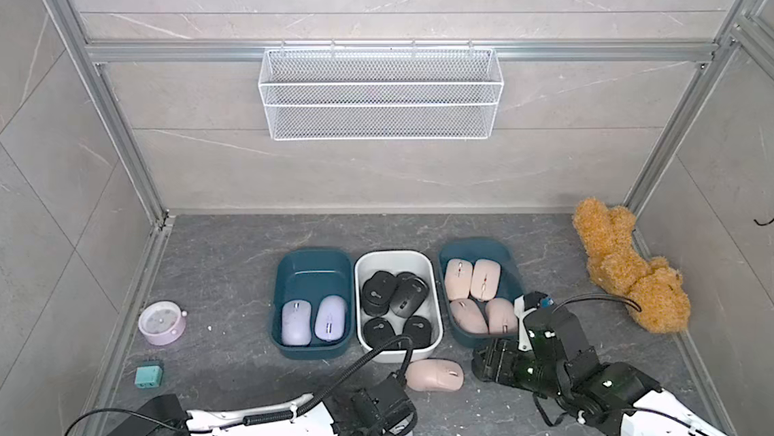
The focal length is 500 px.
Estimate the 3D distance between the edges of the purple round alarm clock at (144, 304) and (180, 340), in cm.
11.4
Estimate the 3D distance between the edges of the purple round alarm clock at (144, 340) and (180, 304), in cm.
9.5
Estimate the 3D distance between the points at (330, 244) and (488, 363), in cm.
54.4
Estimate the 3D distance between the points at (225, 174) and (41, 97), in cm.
41.4
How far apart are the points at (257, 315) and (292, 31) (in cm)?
56.0
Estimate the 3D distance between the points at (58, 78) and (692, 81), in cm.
121.0
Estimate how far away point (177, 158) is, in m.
1.15
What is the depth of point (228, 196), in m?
1.24
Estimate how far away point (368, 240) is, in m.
1.17
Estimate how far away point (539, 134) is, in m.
1.10
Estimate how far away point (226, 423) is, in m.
0.49
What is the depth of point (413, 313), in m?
1.02
